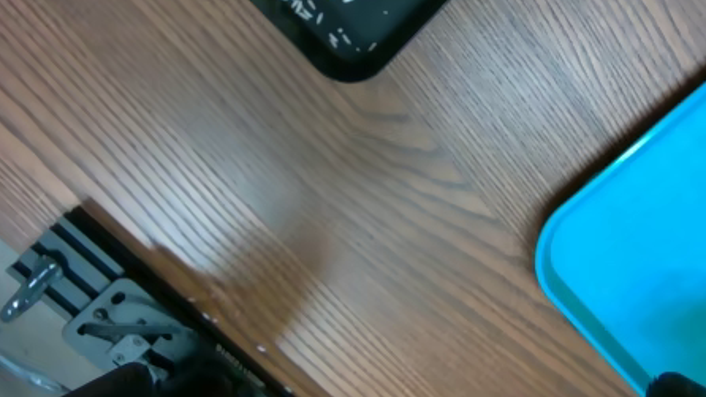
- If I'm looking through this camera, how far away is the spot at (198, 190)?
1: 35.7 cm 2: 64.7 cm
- 1
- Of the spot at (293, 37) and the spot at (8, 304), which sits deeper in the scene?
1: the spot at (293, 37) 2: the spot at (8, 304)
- 2
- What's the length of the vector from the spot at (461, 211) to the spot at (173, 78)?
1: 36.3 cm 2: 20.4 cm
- 2
